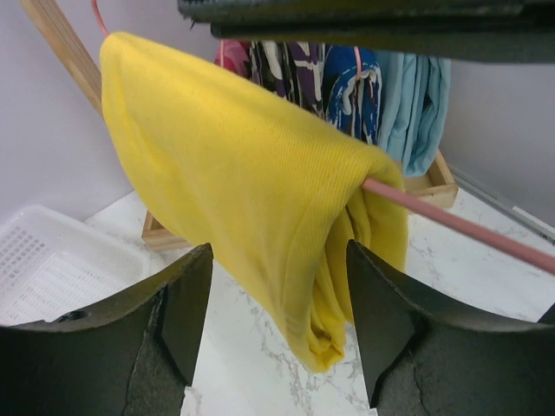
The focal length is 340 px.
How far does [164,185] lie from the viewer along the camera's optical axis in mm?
256

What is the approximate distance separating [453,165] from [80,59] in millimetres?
675

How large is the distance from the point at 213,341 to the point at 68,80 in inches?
19.95

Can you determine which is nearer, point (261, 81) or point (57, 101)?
point (261, 81)

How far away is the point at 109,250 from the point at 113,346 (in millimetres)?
578

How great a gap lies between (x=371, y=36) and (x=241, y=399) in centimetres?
51.8

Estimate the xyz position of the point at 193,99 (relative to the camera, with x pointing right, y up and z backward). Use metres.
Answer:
(-0.046, 0.057, -0.175)

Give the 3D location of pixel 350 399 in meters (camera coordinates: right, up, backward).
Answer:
(0.093, -0.260, -0.459)

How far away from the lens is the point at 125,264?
581mm

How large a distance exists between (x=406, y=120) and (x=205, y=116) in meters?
0.351

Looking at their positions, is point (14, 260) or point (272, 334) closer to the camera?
point (272, 334)

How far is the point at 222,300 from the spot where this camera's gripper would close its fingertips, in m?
0.462

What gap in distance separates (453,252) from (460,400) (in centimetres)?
56.2

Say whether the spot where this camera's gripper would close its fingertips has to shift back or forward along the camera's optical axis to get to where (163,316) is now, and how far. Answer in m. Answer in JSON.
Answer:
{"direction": "back", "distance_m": 0.059}

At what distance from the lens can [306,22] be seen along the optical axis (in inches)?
2.76

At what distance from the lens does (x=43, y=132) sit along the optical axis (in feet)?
1.973

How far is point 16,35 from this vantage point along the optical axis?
50.6 cm

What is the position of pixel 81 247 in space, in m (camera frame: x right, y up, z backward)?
(-0.384, -0.073, -0.645)

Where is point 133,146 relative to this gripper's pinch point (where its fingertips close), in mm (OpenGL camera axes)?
(-112, 67, -110)

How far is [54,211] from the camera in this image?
24.97 inches

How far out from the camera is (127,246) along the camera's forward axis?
1.805 feet

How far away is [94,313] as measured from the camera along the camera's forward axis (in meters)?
0.077

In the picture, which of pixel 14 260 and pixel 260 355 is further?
pixel 14 260

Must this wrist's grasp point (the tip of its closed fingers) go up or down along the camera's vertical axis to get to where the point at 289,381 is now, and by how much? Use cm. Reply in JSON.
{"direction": "down", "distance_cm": 22.9}

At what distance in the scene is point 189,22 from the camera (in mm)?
641

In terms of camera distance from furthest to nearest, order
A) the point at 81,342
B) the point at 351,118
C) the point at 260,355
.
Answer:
the point at 260,355 > the point at 351,118 > the point at 81,342

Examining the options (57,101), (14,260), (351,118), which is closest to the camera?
(351,118)
